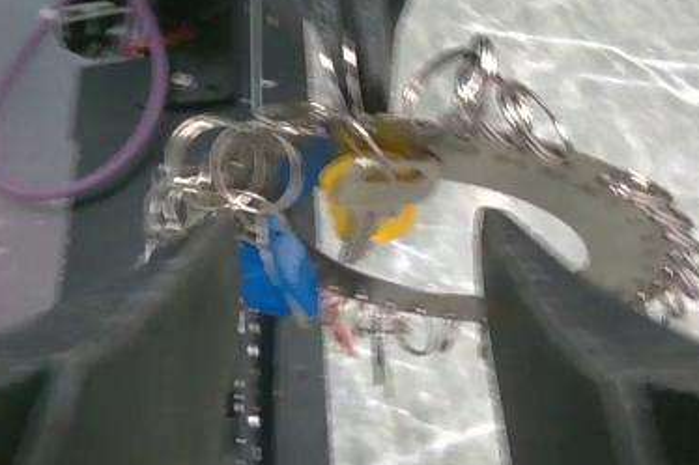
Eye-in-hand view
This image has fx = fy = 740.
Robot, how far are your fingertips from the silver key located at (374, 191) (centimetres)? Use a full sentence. The gap between the jaw tips and the silver key located at (374, 191) is about 2.2 cm.
